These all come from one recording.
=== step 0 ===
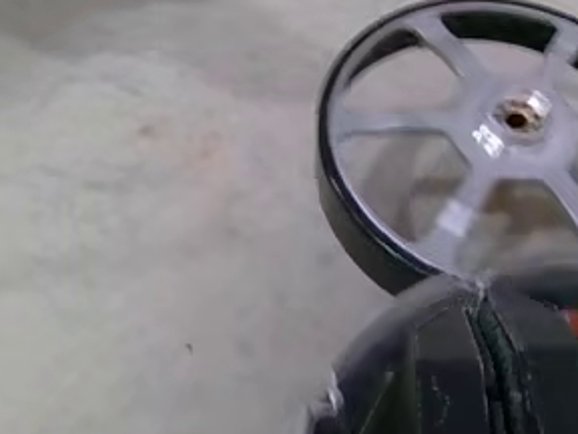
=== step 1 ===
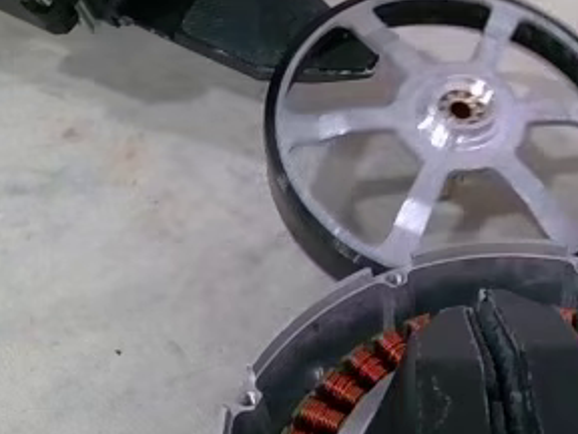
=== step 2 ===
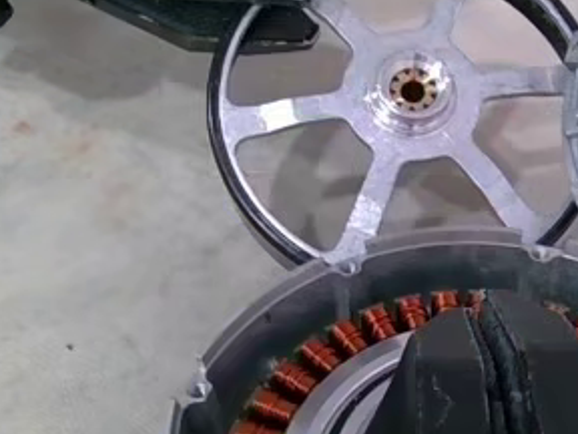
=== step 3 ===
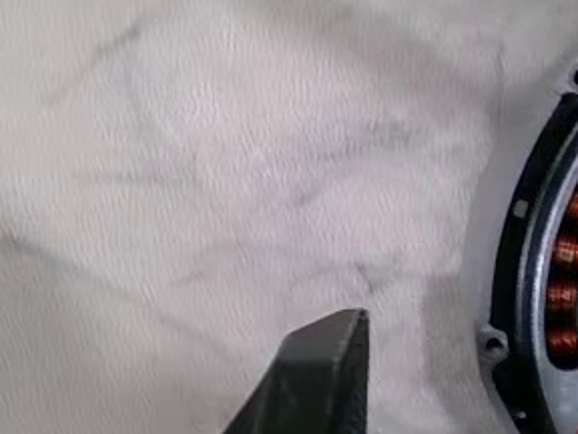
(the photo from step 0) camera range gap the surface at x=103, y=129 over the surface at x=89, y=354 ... 2 inches
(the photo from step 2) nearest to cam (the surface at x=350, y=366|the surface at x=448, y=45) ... the surface at x=350, y=366
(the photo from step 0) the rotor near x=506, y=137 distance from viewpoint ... 6 inches
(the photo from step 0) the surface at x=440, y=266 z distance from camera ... 5 inches
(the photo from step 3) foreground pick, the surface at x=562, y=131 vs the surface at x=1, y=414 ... the surface at x=562, y=131
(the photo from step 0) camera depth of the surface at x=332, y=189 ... 6 inches
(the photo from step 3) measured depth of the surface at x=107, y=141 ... 6 inches
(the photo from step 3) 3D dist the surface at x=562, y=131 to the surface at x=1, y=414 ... 4 inches
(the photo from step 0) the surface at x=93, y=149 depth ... 9 inches
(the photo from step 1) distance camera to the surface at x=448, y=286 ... 5 inches
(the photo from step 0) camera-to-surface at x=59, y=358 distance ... 7 inches
